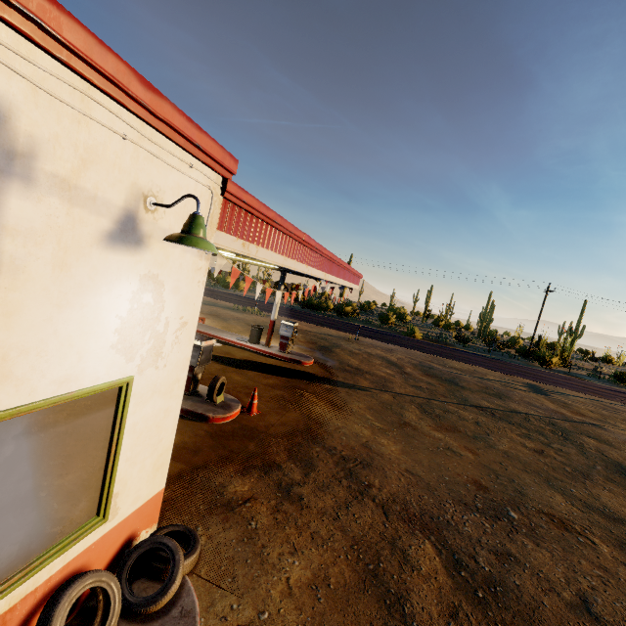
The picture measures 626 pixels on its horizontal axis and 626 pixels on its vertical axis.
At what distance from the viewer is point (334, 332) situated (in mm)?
24656

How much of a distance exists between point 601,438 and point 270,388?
43.5 ft

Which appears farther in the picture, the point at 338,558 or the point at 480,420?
the point at 480,420

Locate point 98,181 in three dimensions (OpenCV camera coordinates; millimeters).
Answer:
(-1593, -976, 2322)

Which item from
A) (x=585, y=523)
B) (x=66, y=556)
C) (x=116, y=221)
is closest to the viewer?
(x=116, y=221)

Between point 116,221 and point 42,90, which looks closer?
point 42,90

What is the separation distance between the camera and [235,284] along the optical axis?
4081cm

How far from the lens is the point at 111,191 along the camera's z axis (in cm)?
243

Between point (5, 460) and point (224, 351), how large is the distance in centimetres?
1165

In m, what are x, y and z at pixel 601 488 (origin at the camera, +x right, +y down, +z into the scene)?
(7.87, 4.79, 8.55)

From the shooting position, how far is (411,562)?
15.7 ft

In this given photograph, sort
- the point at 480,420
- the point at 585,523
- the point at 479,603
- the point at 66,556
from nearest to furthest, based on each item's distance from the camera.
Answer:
the point at 66,556 → the point at 479,603 → the point at 585,523 → the point at 480,420

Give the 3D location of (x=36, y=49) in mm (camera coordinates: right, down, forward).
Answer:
(-1592, -1519, 1804)

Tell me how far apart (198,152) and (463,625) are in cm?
648

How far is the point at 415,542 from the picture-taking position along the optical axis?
207 inches

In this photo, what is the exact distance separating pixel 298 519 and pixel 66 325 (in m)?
4.60

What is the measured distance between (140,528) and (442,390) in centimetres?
1413

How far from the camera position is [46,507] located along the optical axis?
2.64m

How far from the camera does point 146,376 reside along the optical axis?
330 centimetres

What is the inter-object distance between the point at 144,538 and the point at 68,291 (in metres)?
3.47

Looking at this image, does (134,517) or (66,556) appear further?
(134,517)

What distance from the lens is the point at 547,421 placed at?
530 inches

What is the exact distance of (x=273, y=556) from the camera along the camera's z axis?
14.3ft
